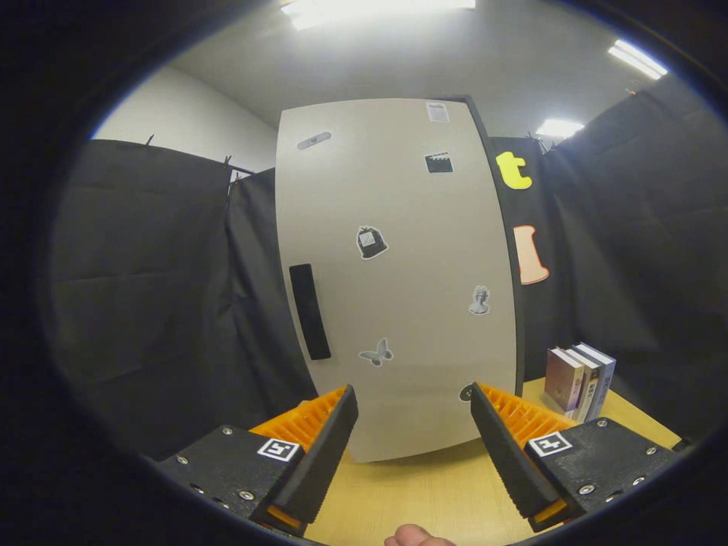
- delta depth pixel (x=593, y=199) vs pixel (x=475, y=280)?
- About 37.3 centimetres.
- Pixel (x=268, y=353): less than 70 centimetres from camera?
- No.
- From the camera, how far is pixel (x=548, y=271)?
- About 88.3 centimetres.
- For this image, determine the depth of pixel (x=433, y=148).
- About 31.4 centimetres.
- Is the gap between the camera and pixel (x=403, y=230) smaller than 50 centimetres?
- Yes.
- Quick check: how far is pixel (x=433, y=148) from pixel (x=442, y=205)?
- About 10.6 centimetres.
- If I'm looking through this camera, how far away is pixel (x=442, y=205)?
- About 31.5 centimetres.
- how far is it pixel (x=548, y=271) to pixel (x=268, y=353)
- About 134.8 centimetres.
